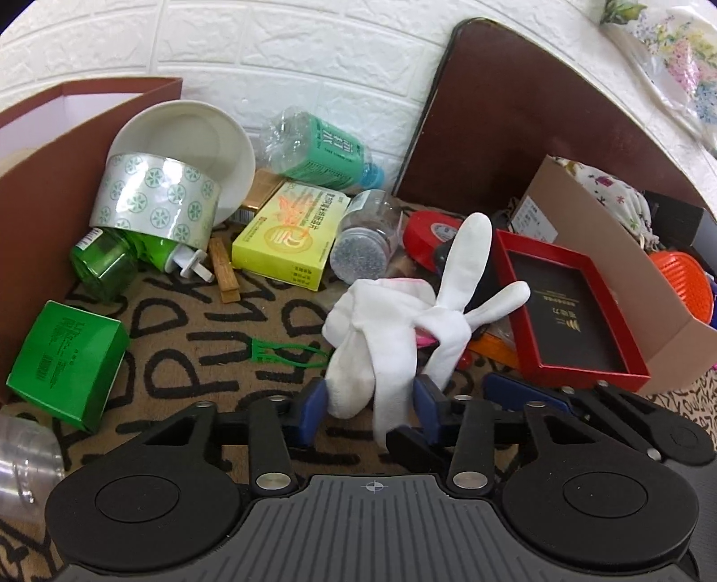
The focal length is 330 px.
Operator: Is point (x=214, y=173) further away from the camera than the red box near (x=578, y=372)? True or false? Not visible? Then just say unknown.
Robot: True
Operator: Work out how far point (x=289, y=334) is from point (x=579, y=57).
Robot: Approx. 18.9 in
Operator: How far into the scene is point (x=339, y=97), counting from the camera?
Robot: Approx. 12.6 in
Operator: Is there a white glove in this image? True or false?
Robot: True
